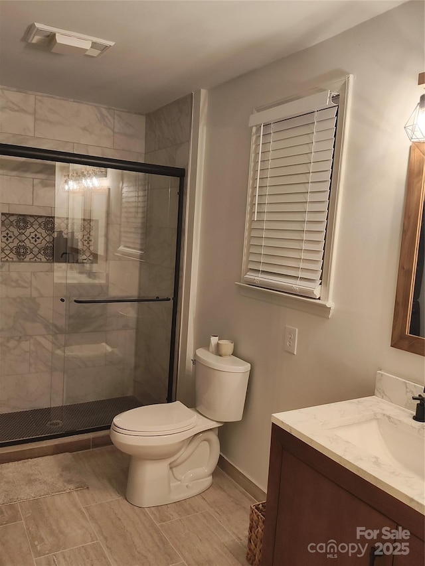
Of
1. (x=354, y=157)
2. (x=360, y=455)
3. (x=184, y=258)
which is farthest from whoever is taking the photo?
(x=184, y=258)

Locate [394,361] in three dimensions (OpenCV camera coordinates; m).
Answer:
(0.73, 0.32, 1.92)

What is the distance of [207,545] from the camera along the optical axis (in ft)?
7.61

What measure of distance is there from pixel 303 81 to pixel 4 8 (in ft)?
4.62

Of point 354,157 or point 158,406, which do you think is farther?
point 158,406

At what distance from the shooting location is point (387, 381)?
6.30 feet

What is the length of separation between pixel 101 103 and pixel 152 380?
213 centimetres

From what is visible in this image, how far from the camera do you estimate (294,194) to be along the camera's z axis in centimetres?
241

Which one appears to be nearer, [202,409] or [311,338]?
[311,338]

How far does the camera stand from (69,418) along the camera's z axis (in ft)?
10.8

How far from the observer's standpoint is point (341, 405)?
6.14ft

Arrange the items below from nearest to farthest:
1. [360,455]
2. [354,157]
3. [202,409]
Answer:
[360,455]
[354,157]
[202,409]

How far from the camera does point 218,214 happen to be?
307cm

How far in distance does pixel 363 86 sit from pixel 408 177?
49 centimetres

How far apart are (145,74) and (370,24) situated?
1.40m

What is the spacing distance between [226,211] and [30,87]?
5.48 feet

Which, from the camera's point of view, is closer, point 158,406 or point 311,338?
point 311,338

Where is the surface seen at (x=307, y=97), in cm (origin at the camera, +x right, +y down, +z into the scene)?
(46, -89, 230)

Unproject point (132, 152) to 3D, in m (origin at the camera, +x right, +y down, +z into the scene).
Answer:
(-0.65, -1.06, 3.90)

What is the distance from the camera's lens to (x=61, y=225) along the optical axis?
10.3ft

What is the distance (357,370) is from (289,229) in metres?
0.77

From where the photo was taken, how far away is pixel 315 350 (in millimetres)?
2322

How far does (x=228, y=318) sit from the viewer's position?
2982mm
